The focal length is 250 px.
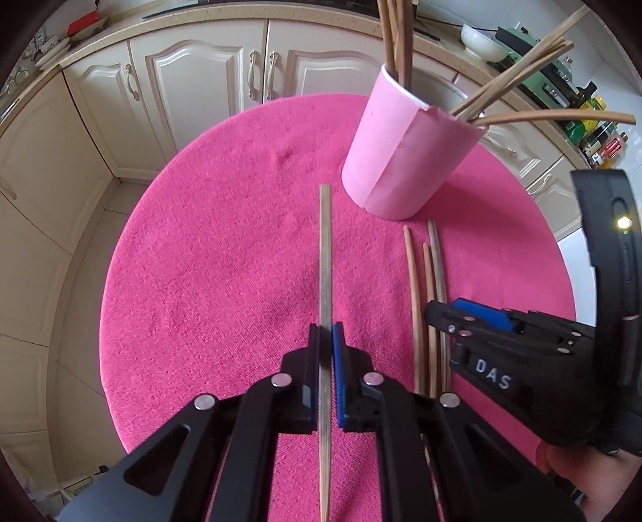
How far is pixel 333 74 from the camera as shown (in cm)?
42.3

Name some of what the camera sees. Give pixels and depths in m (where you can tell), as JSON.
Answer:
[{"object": "single wooden chopstick", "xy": [325, 257], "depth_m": 0.147}, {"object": "pink cup", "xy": [405, 157], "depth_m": 0.139}, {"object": "pink cloth", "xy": [225, 249], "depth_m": 0.166}, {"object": "white bowl", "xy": [482, 42]}]

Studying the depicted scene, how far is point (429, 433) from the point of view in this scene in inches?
2.44

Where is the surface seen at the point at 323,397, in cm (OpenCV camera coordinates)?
(0.0, 6.8, 11.8)

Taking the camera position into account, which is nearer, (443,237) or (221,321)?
(221,321)

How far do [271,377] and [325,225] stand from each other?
0.330 feet

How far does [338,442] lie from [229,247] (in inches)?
6.02

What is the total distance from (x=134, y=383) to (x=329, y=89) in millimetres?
617

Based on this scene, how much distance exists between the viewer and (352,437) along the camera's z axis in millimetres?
134

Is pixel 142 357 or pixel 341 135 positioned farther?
pixel 341 135

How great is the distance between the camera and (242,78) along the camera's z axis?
0.443 metres

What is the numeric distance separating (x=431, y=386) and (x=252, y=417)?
144mm

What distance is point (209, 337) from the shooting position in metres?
0.142

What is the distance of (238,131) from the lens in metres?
0.211

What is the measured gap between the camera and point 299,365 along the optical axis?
0.292ft

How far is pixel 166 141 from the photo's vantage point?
0.651 meters

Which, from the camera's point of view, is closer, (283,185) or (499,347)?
(499,347)

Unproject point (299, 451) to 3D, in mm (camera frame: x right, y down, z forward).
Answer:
(-15, 116, 125)
